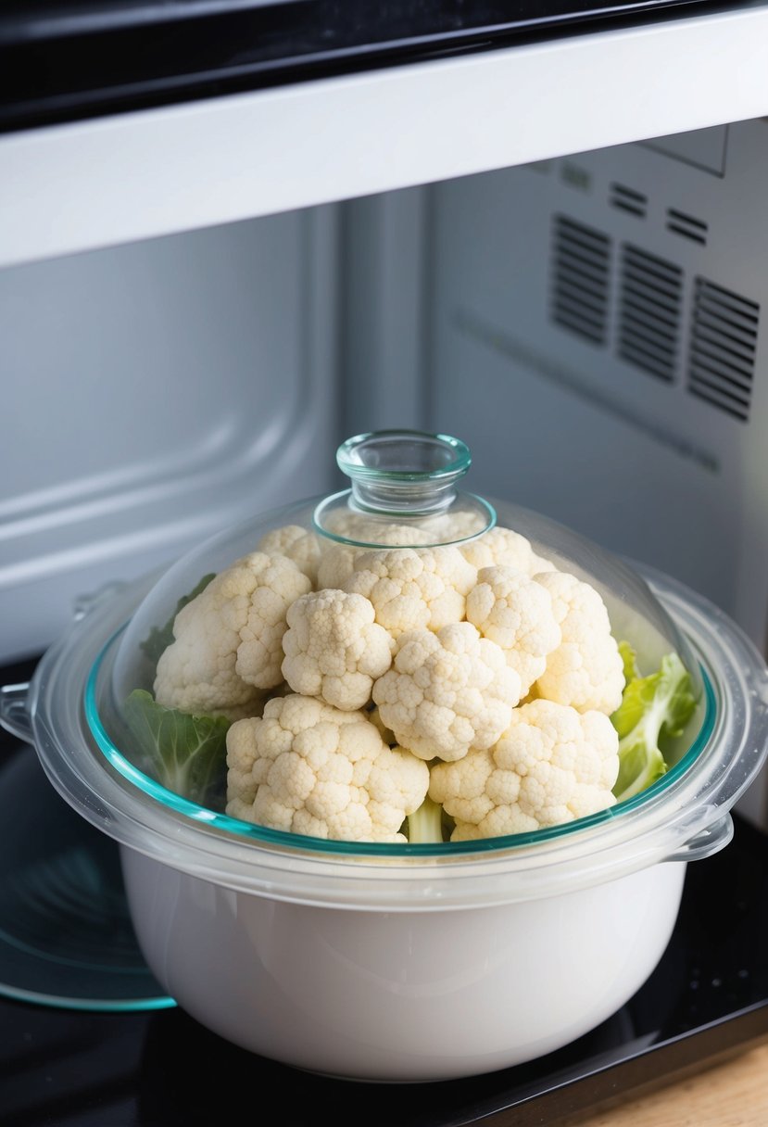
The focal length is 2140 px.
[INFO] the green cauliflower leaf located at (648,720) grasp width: 2.4 centimetres
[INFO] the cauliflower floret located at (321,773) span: 6.5 centimetres
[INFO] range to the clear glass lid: 69.5 centimetres
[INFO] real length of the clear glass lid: 20.4 centimetres
